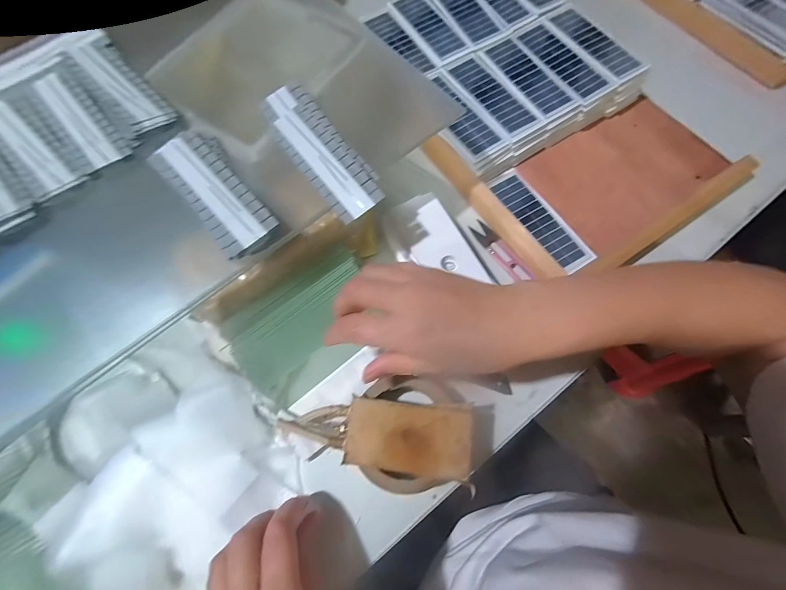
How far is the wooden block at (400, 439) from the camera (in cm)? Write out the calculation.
Edges: (345, 433), (472, 445)
Real span: about 10.1 cm
Span in pixels = sqrt((472 - 345)^2 + (445 - 433)^2) = 128 px
Focal length: about 340 px
Depth = focal length * real span / span in pixels = 340 * 10.1 / 128 = 26.8 cm
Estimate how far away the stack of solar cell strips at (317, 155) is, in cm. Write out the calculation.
Edges: (272, 92), (369, 210)
Real span: about 12.9 cm
Span in pixels = sqrt((369 - 272)^2 + (210 - 92)^2) = 153 px
Depth = focal length * real span / span in pixels = 340 * 12.9 / 153 = 28.7 cm
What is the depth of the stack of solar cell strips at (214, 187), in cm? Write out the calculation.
Edges: (171, 139), (262, 250)
Real span: about 11.5 cm
Span in pixels = sqrt((262 - 171)^2 + (250 - 139)^2) = 144 px
Depth = focal length * real span / span in pixels = 340 * 11.5 / 144 = 27.2 cm
